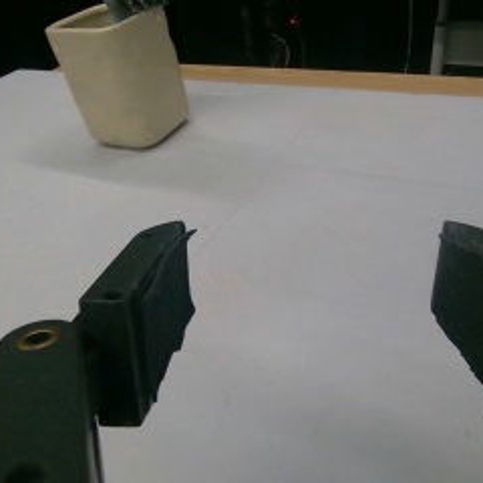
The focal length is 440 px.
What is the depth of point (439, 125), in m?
0.37
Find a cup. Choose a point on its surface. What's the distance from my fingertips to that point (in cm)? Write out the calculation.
Where the fingertips would meet: pixel (311, 266), depth ≈ 11.2 cm
Cup: pixel (121, 77), depth ≈ 35.4 cm
Forward = object depth − fingertip depth = 35.4 − 11.2 = 24.2 cm
Right of the fingertips ≈ -13.5 cm
Down from the fingertips ≈ -13.9 cm
Straight-line distance = √(forward² + right² + down²) = √(24.2² + (-13.5)² + (-13.9)²) = 31.0 cm
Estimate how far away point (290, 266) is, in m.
0.26
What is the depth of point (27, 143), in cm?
44.9
